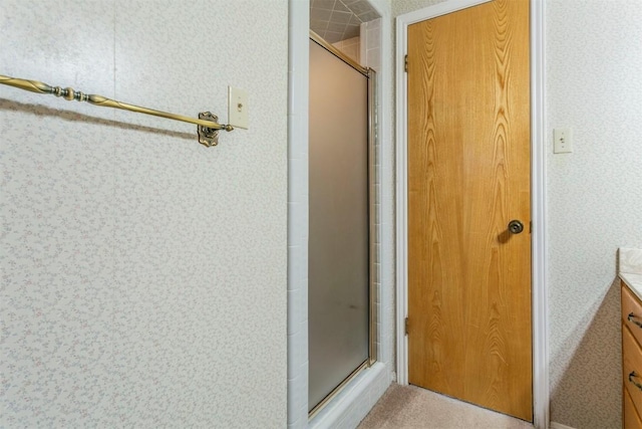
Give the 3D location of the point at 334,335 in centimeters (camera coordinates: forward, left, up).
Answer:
(144, -6, -54)

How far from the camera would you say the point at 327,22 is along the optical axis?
181 cm

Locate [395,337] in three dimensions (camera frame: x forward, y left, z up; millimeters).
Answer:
(1821, -422, -690)

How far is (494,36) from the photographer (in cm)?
154

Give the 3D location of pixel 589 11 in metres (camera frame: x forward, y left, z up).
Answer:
(1.36, -1.13, 0.85)

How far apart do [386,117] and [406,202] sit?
1.56ft

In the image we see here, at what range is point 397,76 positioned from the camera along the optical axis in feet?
5.85

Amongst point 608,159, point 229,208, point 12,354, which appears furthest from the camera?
point 608,159

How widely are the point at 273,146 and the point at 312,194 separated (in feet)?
0.99

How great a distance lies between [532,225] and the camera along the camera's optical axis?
1.47m

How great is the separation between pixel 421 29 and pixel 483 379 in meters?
1.82

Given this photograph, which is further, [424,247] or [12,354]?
[424,247]

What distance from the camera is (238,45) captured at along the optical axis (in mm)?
917

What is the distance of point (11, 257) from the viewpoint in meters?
0.52

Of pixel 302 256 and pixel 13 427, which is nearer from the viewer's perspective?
pixel 13 427

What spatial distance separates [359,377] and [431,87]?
1.52 m

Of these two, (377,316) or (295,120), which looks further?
(377,316)

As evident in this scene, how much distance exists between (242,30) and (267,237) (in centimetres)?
61

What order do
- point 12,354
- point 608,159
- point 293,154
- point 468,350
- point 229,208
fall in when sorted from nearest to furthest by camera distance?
1. point 12,354
2. point 229,208
3. point 293,154
4. point 608,159
5. point 468,350

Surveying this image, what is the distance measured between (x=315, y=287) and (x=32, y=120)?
3.30ft

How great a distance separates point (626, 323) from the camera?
1176mm

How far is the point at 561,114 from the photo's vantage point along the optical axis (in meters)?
1.41

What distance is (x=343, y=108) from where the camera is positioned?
150 centimetres
